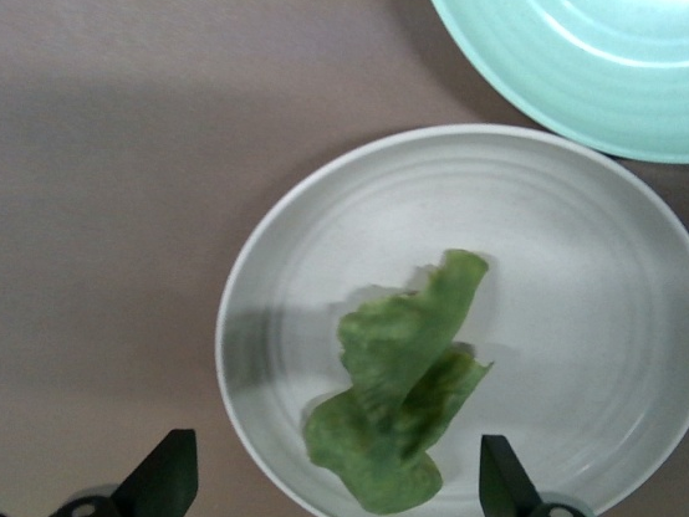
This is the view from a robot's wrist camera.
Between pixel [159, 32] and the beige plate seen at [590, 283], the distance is 0.20 meters.
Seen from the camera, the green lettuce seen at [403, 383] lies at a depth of 0.18 meters.
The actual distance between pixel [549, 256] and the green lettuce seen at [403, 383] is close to 0.08 meters.
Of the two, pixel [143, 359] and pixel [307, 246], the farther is pixel [143, 359].
